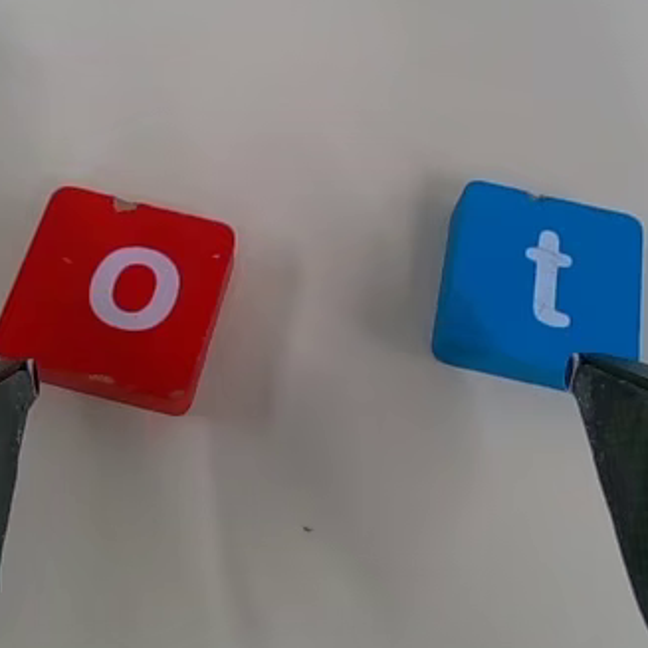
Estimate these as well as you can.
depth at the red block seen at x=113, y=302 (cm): 12.8
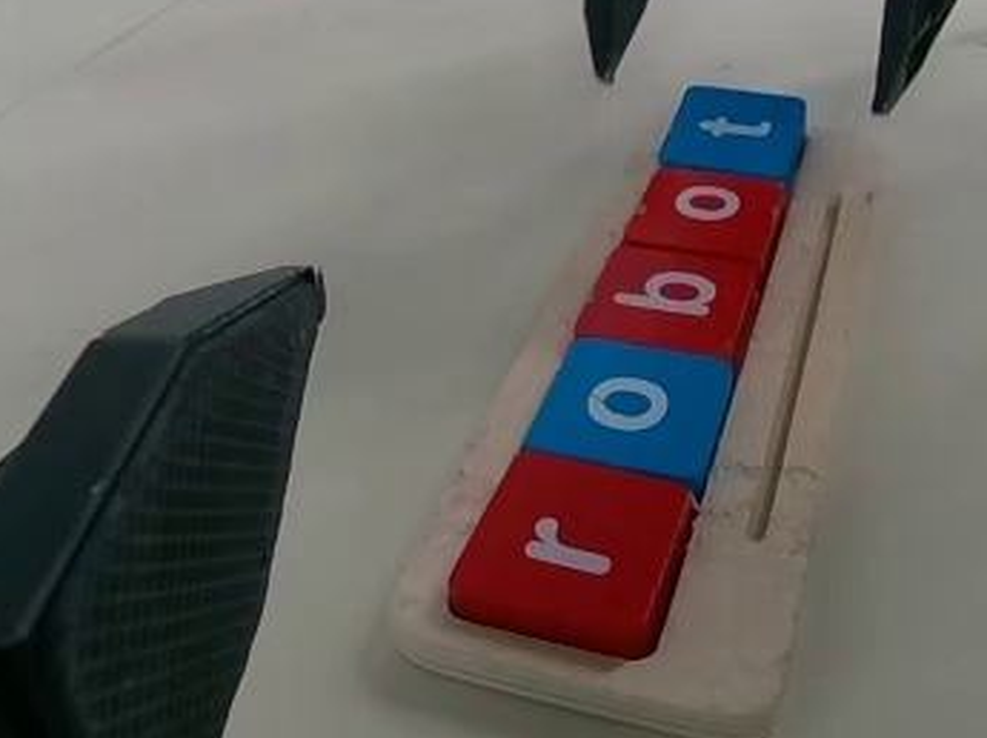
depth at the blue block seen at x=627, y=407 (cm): 18.9
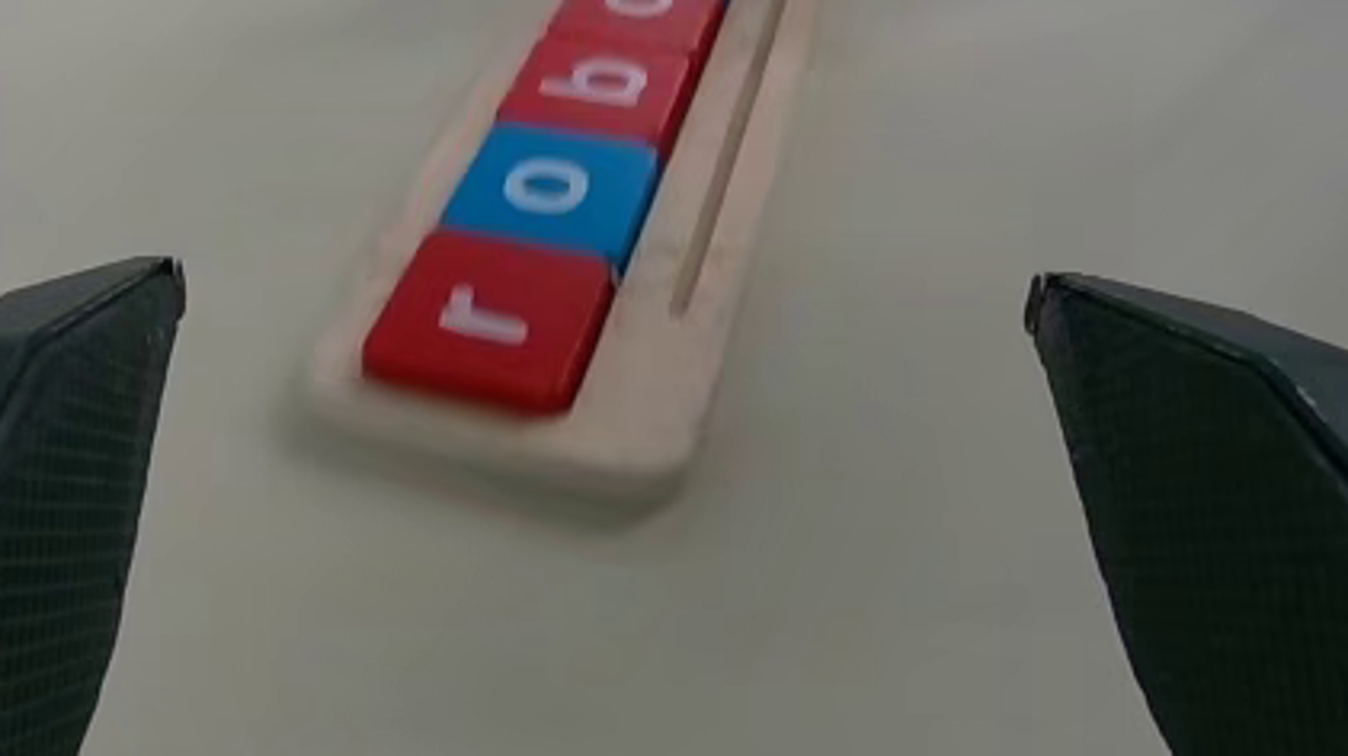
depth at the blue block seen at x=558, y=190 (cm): 20.4
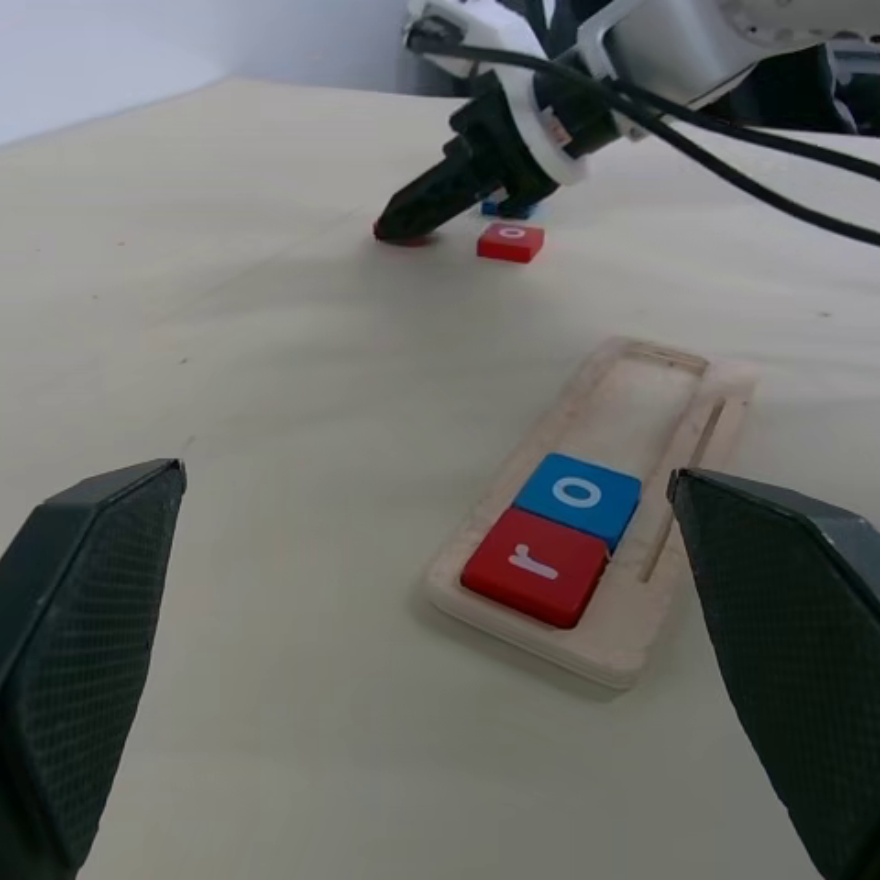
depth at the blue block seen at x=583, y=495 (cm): 20.4
